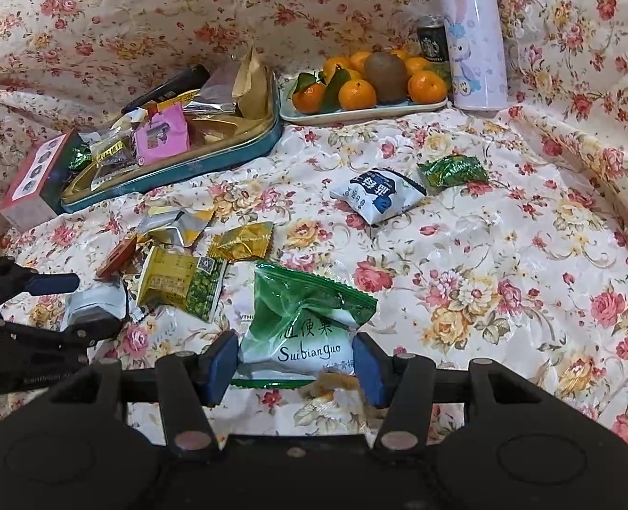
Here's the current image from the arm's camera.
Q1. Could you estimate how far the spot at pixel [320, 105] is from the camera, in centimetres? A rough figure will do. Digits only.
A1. 36

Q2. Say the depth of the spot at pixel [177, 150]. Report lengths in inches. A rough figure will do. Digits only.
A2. 14

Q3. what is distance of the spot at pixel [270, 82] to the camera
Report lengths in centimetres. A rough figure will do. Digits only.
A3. 40

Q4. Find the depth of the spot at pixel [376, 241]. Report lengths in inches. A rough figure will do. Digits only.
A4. 10

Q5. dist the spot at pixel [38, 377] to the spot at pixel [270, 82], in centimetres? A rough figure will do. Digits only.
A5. 39

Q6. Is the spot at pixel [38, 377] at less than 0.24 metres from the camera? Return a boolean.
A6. True

